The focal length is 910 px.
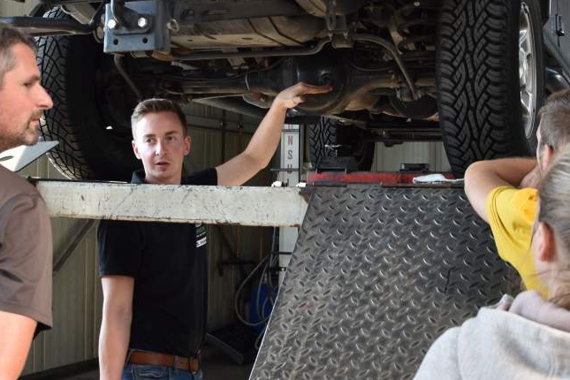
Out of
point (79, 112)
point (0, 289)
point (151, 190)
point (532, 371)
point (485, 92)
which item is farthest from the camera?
point (79, 112)

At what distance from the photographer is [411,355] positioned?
200 cm

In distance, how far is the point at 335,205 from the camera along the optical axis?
239 centimetres

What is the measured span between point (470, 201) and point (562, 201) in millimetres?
902

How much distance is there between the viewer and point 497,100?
9.75ft

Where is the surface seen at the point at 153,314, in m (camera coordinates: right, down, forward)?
(-0.45, 0.42, 3.16)

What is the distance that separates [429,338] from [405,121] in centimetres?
418

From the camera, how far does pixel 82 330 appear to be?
8230 millimetres

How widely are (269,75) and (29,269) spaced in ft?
8.47

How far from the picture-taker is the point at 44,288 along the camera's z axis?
1.69 metres

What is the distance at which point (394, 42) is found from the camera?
363 cm

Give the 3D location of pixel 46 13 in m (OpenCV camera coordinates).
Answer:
(-0.92, -0.68, 3.43)

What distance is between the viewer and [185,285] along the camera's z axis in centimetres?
324

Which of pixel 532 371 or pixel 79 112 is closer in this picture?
pixel 532 371

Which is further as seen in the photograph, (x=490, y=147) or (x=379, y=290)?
(x=490, y=147)

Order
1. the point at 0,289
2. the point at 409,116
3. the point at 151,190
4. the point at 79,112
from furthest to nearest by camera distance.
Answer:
the point at 409,116, the point at 79,112, the point at 151,190, the point at 0,289

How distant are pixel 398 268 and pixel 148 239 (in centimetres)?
121

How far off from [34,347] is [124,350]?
15.9 feet

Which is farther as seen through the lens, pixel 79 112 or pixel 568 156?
pixel 79 112

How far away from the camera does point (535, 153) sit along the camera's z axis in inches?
137

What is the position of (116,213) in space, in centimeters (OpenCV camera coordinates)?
(-47, 6, 252)

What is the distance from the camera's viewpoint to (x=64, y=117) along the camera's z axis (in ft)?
12.1

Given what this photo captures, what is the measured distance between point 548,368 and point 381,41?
2.48m
